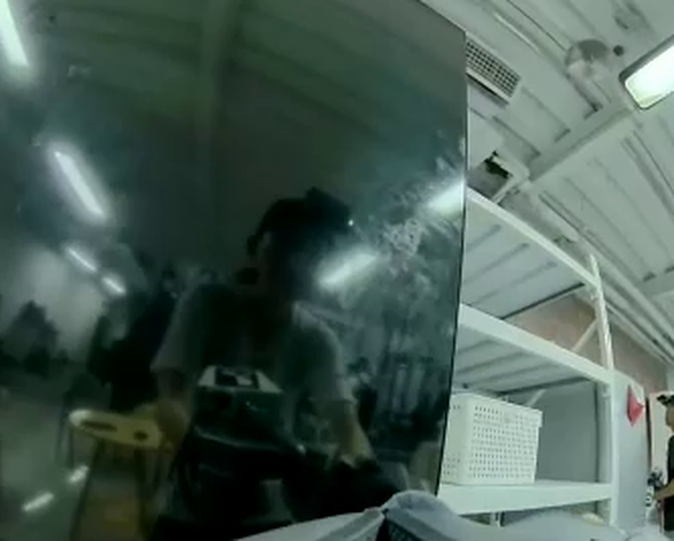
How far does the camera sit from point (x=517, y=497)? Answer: 20.4in.
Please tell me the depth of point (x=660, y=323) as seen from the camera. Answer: Roughly 80.0in.
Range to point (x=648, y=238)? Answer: 71.6in.
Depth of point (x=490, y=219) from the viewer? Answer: Its depth is about 37.3in.
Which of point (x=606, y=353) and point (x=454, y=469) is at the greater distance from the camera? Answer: It's point (x=606, y=353).
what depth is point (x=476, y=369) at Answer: Depth: 40.1in.
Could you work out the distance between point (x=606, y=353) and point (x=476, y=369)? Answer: approx 20.5in
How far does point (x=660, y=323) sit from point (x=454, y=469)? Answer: Close to 127.5in.
